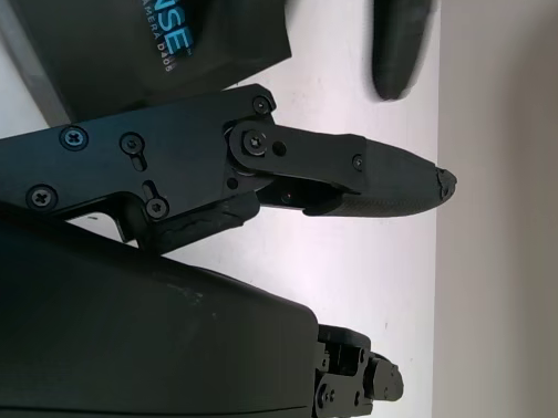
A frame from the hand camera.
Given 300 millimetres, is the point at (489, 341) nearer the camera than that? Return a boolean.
False
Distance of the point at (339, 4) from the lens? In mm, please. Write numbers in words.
Four hundred nine millimetres.
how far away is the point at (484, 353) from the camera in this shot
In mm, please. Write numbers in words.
Seven hundred six millimetres.
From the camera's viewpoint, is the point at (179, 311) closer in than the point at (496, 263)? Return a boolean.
True
